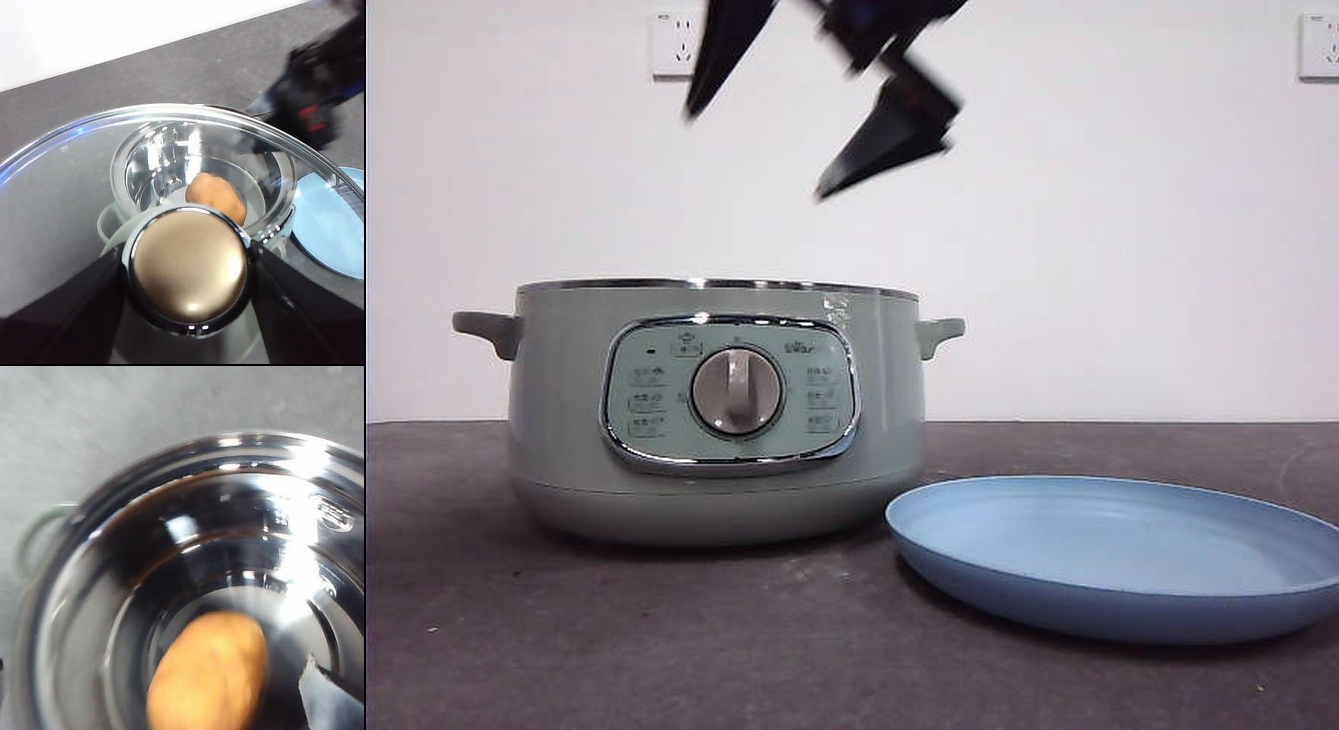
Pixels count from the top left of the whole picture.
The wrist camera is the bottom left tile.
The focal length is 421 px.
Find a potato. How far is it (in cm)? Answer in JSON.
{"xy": [207, 684], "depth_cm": 23.0}
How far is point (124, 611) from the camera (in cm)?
29.6
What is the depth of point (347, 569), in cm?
24.6
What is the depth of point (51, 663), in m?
0.25
